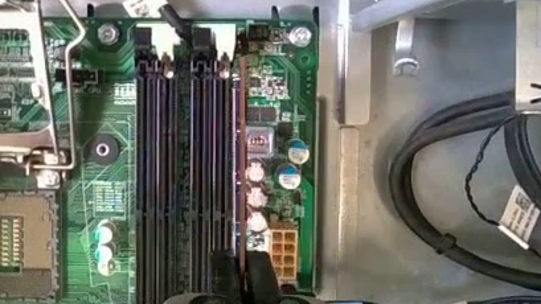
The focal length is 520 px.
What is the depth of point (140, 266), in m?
0.195
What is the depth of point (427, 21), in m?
0.210
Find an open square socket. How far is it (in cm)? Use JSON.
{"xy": [7, 245], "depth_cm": 19.9}
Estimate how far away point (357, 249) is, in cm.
21.4
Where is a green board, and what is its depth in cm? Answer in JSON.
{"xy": [99, 220], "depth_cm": 20.0}
